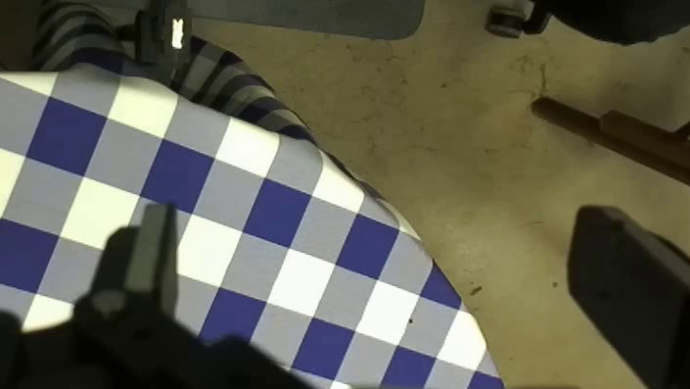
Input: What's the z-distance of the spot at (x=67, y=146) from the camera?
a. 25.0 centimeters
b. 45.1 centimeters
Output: b.
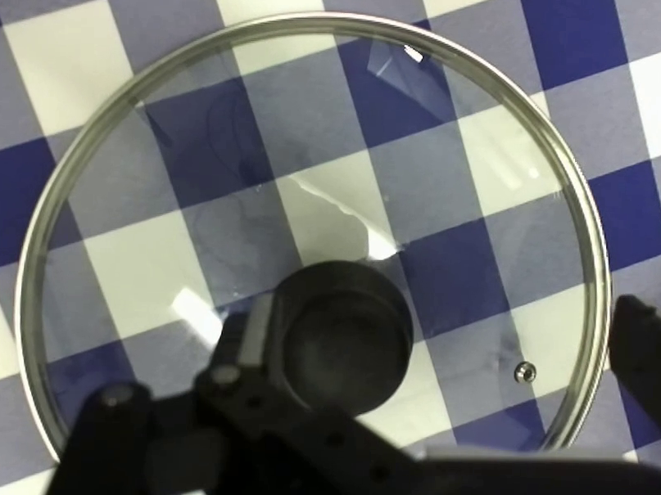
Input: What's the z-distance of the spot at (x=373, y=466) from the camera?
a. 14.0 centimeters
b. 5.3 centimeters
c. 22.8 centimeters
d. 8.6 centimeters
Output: d.
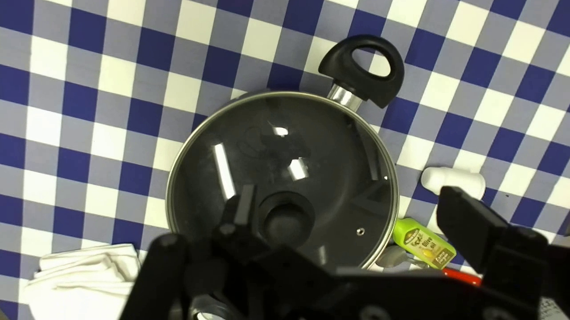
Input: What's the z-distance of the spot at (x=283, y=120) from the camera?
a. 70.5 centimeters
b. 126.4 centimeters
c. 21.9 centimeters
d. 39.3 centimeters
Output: d.
